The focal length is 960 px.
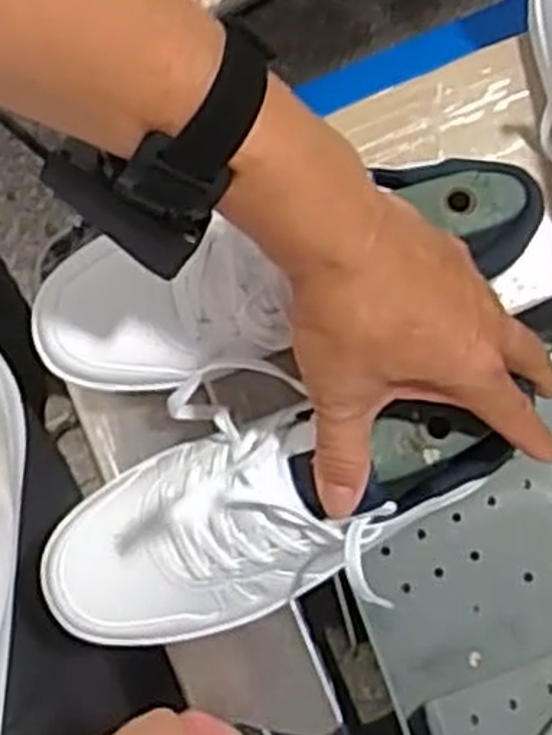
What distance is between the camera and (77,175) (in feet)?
1.250

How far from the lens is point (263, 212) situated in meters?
0.357

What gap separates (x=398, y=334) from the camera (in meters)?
0.394

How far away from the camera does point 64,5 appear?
29.1cm

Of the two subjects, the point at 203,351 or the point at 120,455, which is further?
the point at 120,455

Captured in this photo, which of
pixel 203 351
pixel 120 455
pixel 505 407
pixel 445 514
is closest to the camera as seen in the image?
pixel 505 407

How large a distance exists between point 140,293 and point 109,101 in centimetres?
19.2

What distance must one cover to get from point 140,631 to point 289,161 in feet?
0.962

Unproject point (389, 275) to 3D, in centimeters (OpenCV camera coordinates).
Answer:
(4.6, -3.8, 38.3)

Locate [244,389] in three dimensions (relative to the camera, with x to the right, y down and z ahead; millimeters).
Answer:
(-18, 11, 568)

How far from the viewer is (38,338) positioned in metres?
0.511

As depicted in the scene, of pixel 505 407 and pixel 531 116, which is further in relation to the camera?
pixel 531 116

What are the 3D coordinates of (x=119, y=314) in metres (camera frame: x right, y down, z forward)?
(-0.082, -0.029, 0.505)

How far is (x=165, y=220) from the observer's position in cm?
37.9

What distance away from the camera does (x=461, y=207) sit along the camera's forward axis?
46.6 cm

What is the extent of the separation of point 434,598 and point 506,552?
0.055m

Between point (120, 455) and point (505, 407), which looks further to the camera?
point (120, 455)

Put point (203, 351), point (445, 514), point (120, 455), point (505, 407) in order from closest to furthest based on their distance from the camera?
1. point (505, 407)
2. point (203, 351)
3. point (120, 455)
4. point (445, 514)

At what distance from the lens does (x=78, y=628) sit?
0.533m

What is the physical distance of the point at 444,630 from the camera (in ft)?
2.073

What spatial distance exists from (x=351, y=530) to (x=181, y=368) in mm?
122

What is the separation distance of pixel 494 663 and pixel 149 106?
445mm

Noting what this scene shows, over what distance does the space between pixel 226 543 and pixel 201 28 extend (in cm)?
26.8
